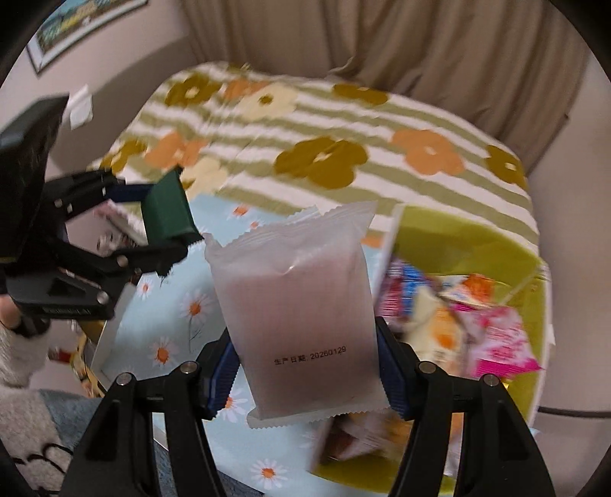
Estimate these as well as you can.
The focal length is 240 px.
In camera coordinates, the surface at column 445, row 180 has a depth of 25.3 inches.
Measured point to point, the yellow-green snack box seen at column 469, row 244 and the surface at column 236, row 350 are 12.0 inches apart.
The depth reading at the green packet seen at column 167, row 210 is 6.1 inches.
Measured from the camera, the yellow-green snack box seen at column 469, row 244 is 10.2 inches away.
